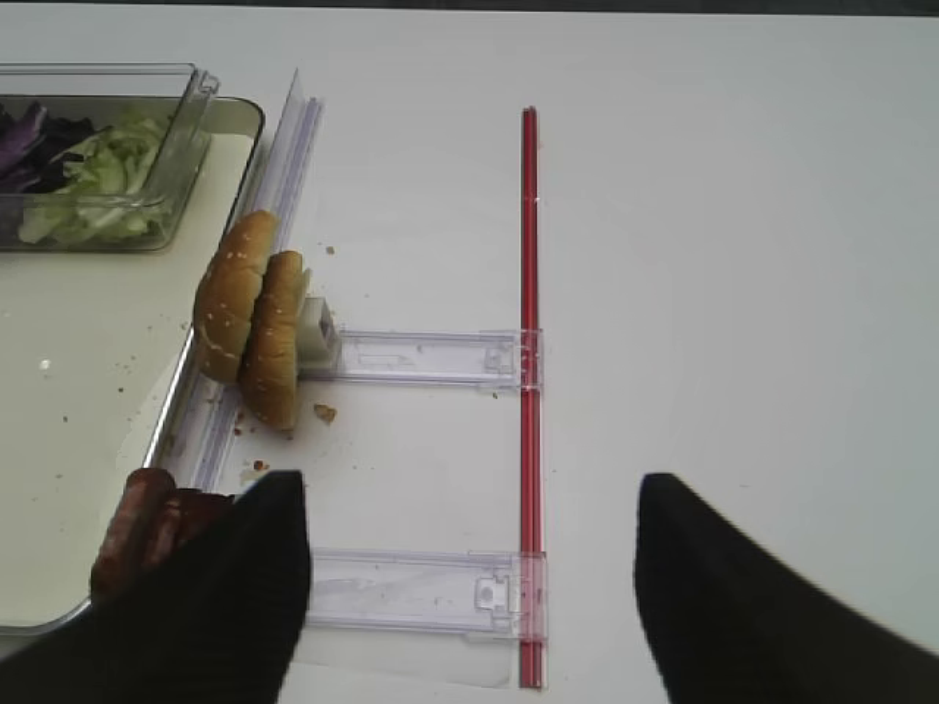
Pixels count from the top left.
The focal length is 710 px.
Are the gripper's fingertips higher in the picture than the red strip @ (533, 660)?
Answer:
yes
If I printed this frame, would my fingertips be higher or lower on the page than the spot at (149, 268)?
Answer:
lower
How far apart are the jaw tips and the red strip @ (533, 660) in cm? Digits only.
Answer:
22.3
